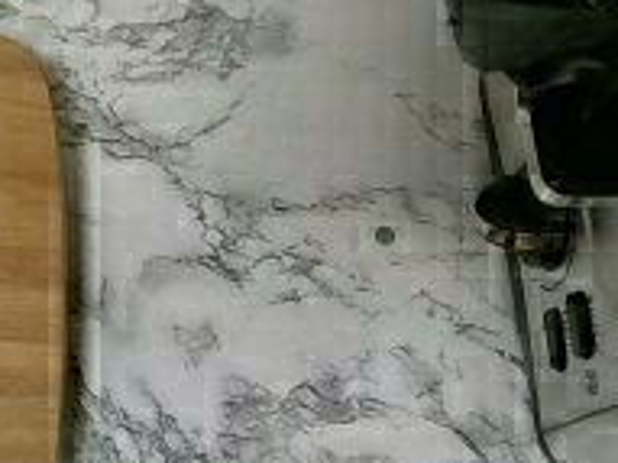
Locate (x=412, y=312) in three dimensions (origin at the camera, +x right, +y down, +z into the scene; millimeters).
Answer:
(31, 24, 296)

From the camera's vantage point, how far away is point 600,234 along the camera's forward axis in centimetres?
22.5

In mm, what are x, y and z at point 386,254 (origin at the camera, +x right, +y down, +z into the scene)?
(23, 7, 301)

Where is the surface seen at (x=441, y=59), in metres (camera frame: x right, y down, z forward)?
(0.043, -0.056, 0.324)

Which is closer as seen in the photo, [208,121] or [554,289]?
[554,289]

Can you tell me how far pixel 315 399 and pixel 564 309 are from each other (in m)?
0.08

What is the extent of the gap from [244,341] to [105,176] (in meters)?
0.06

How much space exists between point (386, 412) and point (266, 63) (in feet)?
0.38

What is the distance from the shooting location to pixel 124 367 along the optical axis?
0.28m

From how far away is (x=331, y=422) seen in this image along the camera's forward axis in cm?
28.3

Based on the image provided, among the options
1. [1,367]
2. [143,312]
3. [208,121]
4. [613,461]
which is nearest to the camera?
[613,461]

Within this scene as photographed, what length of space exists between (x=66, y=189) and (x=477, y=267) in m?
0.12

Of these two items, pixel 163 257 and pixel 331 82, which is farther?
pixel 331 82

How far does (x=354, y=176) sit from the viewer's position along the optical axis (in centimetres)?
30.7

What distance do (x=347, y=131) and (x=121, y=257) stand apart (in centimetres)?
7.9

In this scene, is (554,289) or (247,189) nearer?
(554,289)

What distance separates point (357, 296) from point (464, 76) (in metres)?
0.08

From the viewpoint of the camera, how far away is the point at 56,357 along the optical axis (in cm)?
26.1

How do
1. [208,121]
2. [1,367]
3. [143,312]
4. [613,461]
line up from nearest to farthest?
[613,461] → [1,367] → [143,312] → [208,121]

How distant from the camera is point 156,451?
0.898 ft

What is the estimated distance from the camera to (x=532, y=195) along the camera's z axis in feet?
0.81

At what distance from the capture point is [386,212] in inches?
12.01

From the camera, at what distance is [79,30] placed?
310 mm
